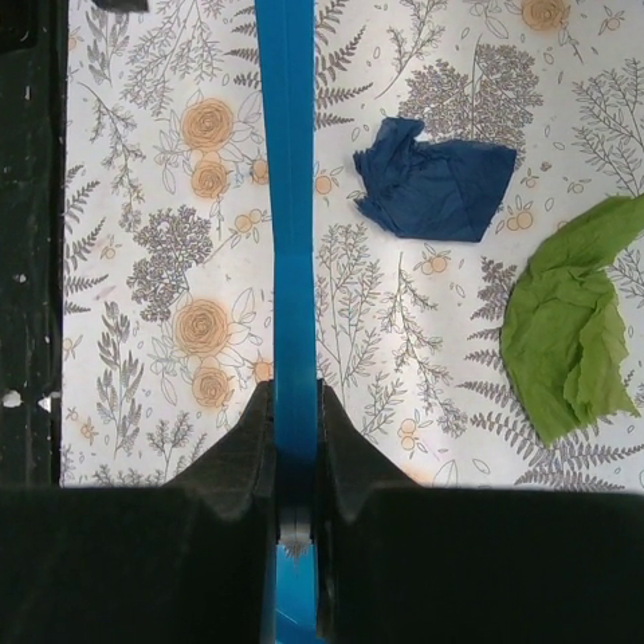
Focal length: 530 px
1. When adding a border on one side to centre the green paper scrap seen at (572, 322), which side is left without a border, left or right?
left
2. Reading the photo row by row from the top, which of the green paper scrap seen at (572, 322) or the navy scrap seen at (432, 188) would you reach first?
the navy scrap
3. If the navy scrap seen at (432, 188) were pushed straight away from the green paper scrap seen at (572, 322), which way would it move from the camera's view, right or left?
left
